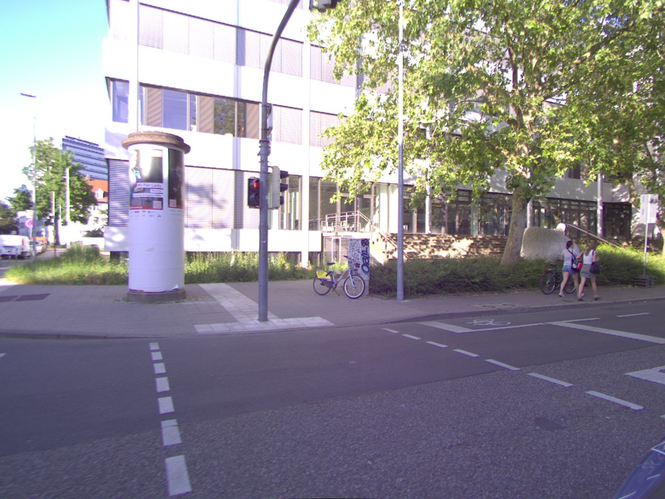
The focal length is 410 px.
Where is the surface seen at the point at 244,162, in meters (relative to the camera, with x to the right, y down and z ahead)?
(-4.78, -4.51, 22.32)

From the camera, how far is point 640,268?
52.8 feet

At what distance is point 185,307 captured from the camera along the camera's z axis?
9.65 metres

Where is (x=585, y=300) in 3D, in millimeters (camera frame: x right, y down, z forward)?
(7303, 1395, 11895)

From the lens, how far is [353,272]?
11.6 m

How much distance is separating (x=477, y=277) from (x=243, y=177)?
14.3 metres

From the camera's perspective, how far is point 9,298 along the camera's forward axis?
10760mm

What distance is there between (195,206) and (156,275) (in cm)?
1177

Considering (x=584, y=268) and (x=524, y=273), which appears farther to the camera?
(x=524, y=273)

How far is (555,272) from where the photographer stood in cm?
1309

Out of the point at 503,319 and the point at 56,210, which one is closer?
the point at 503,319

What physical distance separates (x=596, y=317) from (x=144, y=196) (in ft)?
36.0

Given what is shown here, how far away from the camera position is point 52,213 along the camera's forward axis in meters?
74.9

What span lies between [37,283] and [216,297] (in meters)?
6.92

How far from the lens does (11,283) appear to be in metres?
13.7

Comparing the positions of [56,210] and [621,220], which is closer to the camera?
[621,220]

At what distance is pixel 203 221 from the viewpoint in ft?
70.8

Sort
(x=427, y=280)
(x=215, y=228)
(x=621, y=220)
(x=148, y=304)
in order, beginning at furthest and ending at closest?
(x=621, y=220) > (x=215, y=228) > (x=427, y=280) > (x=148, y=304)

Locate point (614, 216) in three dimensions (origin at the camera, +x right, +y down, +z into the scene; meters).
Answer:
(27.59, -3.14, 40.19)

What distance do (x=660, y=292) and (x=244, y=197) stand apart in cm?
1855

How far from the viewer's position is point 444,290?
1215 cm

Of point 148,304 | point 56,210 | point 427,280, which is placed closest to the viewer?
point 148,304

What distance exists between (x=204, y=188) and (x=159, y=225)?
11738mm
